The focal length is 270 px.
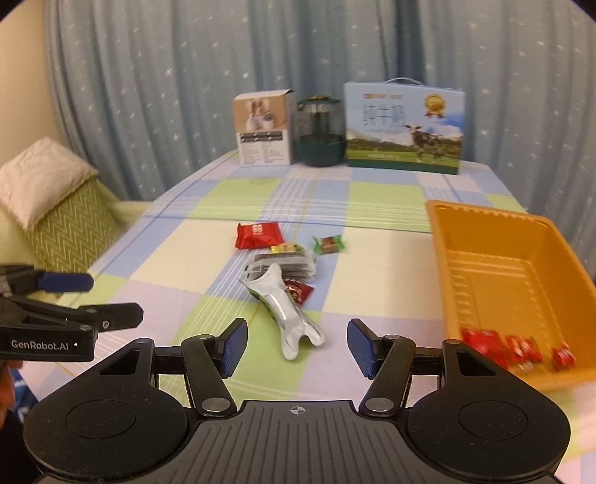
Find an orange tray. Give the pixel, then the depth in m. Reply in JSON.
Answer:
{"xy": [440, 238], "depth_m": 0.278}

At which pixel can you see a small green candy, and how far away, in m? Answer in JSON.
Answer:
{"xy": [328, 244], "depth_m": 0.377}

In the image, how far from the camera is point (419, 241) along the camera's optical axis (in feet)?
1.25

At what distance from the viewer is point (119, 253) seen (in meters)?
0.43

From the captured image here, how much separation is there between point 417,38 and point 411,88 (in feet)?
0.85

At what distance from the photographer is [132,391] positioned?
0.06 meters

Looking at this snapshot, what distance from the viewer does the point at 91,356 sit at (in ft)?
0.38

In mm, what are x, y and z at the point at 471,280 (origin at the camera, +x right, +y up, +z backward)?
(224, -28, -308)

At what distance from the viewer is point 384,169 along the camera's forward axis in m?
0.61

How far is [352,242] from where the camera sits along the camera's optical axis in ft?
1.30

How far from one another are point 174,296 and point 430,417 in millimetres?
347

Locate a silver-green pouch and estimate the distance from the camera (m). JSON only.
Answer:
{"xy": [287, 311], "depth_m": 0.274}

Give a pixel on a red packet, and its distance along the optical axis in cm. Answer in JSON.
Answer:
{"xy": [257, 234], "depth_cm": 39.3}

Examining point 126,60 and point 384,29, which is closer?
point 384,29

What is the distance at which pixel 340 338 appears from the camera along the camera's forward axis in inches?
10.64

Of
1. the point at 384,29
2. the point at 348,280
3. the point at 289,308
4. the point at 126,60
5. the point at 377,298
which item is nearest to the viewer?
the point at 289,308

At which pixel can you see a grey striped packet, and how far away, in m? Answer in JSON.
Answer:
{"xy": [282, 262], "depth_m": 0.339}

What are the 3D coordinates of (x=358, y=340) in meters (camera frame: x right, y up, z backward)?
(0.026, -0.034, -0.111)

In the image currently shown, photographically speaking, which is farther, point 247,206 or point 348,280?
point 247,206

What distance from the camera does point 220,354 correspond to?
0.09m

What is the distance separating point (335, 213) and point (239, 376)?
31.1 cm

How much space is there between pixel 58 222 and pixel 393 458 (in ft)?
3.98
